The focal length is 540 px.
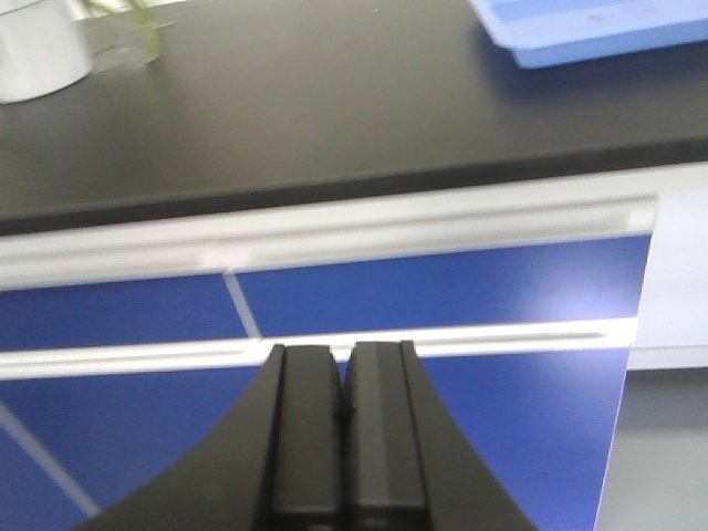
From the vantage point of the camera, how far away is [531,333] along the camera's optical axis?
1.753ft

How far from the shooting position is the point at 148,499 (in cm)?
7.0

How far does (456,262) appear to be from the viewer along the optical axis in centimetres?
48.9

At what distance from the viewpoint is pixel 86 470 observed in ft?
2.633

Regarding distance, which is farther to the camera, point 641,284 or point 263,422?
point 641,284

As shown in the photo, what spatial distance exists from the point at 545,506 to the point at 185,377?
1.650 feet

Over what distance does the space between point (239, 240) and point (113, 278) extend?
0.476 ft

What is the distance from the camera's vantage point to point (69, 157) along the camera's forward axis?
1.784ft

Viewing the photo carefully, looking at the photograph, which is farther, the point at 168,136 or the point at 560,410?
the point at 560,410

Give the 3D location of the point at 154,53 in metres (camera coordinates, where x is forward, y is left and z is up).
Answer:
(0.774, 0.271, 0.267)

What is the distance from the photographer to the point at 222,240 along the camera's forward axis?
0.496 m

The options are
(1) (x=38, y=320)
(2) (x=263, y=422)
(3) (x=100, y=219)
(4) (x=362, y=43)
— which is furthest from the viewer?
(4) (x=362, y=43)

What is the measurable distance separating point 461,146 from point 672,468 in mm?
983

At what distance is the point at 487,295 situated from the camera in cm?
50.9

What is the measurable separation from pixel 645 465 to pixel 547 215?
0.887 metres

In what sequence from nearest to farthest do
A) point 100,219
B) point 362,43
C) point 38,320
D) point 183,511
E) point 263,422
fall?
1. point 183,511
2. point 263,422
3. point 100,219
4. point 38,320
5. point 362,43

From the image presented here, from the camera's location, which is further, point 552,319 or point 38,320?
point 38,320

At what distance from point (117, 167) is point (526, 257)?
38.0 centimetres

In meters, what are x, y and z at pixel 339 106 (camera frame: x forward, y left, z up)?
(0.528, 0.006, 0.131)

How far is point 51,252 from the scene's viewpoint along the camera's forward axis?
0.523 metres

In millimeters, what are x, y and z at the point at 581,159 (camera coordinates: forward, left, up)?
(402, -173, 60)

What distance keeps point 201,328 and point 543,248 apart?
1.148ft

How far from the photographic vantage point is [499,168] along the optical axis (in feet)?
1.348
